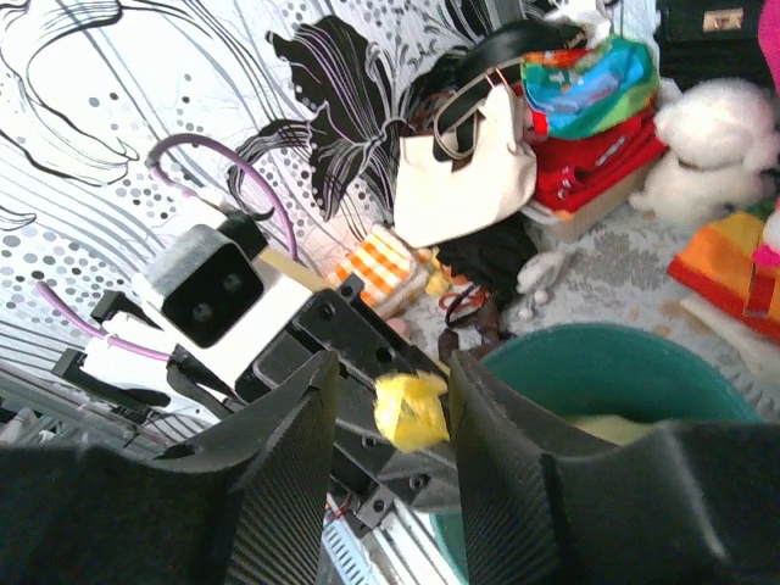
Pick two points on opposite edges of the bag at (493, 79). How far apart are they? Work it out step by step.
Physical size ≈ 24.8 cm
Endpoints: (435, 136), (551, 24)
Size in pixels = √((551 − 435)² + (136 − 24)²) = 161 px
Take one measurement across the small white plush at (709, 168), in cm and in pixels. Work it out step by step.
Physical size ≈ 20.9 cm
Endpoints: (691, 227), (738, 79)
Size in pixels = √((738 − 691)² + (227 − 79)²) = 155 px
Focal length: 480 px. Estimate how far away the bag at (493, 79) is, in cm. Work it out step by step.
Distance = focal length × physical size / size in pixels = 480 × 24.8 / 161 = 73.9 cm
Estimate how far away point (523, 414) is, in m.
0.091
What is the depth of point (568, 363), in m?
0.436
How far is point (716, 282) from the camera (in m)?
0.604
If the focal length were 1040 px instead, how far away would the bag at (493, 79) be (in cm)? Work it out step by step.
Distance = focal length × physical size / size in pixels = 1040 × 24.8 / 161 = 160.2 cm
